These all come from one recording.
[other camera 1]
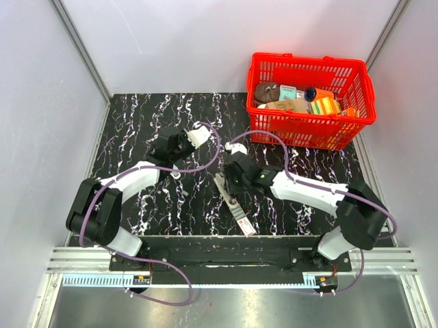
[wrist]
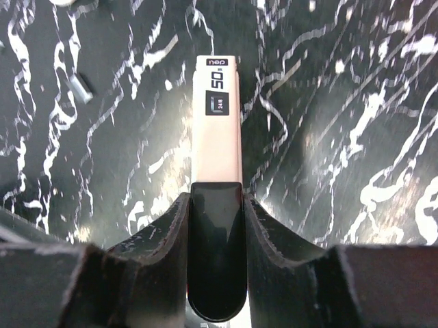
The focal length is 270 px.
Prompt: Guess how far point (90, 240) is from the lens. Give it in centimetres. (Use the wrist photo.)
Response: 27.8

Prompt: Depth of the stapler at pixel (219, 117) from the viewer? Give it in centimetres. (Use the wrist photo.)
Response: 14.5

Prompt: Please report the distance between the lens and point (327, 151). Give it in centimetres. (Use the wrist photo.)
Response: 21.0

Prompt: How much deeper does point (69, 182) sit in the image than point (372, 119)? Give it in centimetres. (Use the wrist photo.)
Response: 7.2

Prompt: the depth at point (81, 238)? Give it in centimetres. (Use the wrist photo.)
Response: 28.1

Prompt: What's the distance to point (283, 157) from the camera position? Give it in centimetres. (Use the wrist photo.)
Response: 21.8

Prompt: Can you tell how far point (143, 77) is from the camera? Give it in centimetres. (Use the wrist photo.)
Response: 23.3

